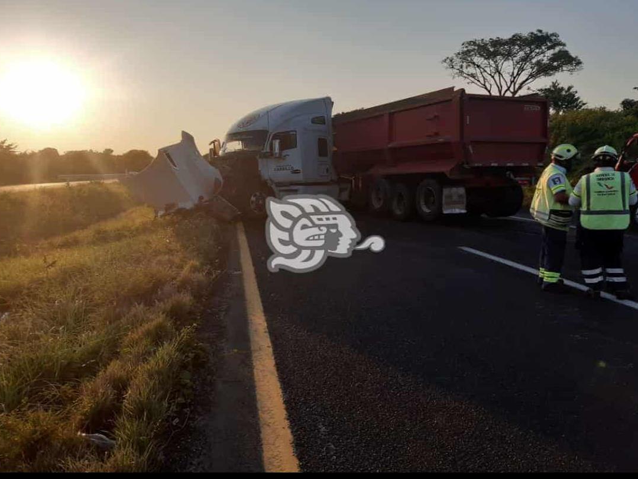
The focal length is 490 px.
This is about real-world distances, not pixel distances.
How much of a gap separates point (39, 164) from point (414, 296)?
2604 inches

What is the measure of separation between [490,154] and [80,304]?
868 cm

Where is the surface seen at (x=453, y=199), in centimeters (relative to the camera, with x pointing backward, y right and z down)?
(-1095, 301, -88)

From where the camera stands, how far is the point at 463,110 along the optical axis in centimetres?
1011

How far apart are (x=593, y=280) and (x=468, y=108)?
5846 millimetres

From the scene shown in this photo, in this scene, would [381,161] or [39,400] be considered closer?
[39,400]

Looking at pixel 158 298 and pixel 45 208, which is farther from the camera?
pixel 45 208

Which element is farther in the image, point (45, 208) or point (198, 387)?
point (45, 208)

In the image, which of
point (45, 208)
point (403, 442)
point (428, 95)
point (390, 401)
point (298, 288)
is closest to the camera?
point (403, 442)

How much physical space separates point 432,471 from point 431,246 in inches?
259

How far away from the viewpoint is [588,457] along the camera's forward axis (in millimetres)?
2438

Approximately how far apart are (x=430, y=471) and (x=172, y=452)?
1301mm

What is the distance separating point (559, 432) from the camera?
2669 mm

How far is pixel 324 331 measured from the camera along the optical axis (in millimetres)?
4410

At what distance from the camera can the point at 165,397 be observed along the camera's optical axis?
9.70ft

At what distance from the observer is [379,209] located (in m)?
13.4

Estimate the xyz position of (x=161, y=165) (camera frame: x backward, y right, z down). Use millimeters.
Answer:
(-11810, -3773, -1767)

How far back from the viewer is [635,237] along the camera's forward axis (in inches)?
371

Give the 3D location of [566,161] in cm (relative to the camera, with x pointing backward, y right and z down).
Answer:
(-563, 285, -89)

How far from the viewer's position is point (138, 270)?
619cm

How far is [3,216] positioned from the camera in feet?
54.0

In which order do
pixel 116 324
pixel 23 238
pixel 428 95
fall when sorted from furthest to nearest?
pixel 23 238
pixel 428 95
pixel 116 324

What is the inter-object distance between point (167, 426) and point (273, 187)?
1053 centimetres
